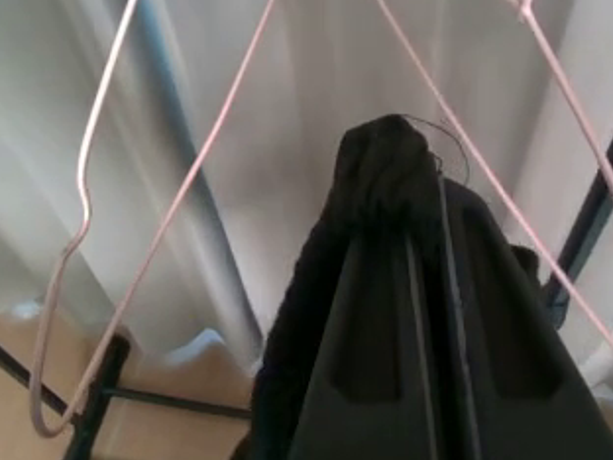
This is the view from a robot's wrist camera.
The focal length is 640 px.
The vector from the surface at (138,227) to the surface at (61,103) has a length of 29 cm.
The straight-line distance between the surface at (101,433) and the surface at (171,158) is 81 cm.
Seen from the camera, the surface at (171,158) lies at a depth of 79 cm.
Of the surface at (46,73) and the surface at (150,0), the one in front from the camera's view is the surface at (150,0).
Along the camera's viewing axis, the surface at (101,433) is 137 cm out.
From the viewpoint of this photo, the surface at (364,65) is 62 cm away.
